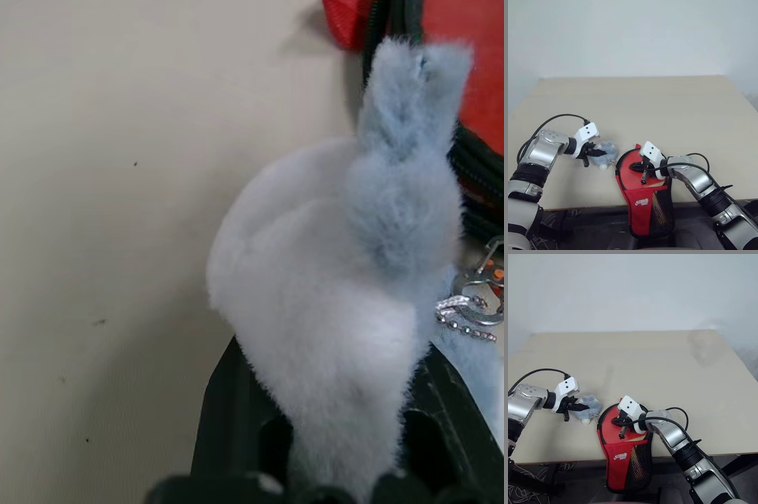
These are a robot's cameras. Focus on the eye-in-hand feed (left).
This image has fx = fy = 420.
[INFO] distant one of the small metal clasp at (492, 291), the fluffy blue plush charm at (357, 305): the small metal clasp
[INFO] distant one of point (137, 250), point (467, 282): point (137, 250)
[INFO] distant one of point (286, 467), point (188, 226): point (188, 226)
